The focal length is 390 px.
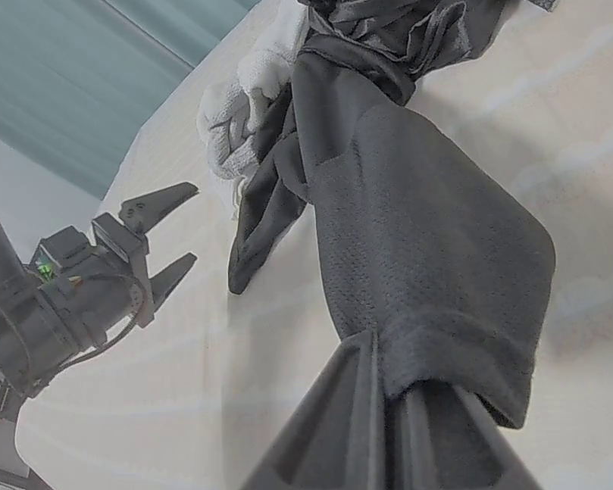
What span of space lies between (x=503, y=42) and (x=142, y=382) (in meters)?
0.579

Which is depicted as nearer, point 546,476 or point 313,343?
point 546,476

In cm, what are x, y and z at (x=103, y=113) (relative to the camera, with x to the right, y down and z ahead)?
(-125.3, -72.2, 219.5)

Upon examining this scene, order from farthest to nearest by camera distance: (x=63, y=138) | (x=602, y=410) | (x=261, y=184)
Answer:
(x=63, y=138) > (x=261, y=184) > (x=602, y=410)

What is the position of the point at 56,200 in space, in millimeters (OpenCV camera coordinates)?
(-1860, -235, 2738)

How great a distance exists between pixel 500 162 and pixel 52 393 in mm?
1135

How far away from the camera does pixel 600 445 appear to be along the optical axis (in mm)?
136

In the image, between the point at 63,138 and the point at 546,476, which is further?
the point at 63,138

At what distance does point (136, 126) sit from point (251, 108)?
2162 millimetres

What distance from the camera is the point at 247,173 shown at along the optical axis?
0.456 meters

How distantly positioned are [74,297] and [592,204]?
0.336 metres

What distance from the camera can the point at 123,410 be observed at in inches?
21.34

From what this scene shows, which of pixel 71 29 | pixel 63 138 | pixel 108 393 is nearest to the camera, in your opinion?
pixel 108 393

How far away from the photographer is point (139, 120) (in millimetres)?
2218

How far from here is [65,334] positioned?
0.267 meters

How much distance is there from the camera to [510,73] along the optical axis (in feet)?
0.804

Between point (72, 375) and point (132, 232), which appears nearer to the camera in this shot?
point (132, 232)

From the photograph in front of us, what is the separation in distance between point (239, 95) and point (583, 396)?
0.391 m

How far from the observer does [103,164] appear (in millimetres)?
2620

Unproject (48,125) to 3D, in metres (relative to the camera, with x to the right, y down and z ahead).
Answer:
(-1.739, -0.679, 2.334)

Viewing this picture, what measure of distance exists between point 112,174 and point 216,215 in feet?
8.248

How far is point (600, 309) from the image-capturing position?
0.154m

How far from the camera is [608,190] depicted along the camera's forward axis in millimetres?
165
